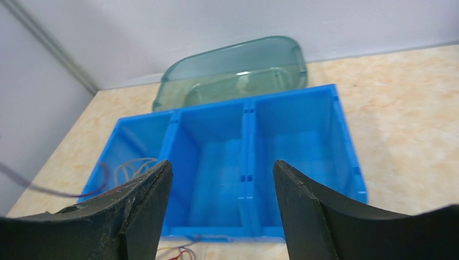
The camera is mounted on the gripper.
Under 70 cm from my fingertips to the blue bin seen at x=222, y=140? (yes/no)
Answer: Yes.
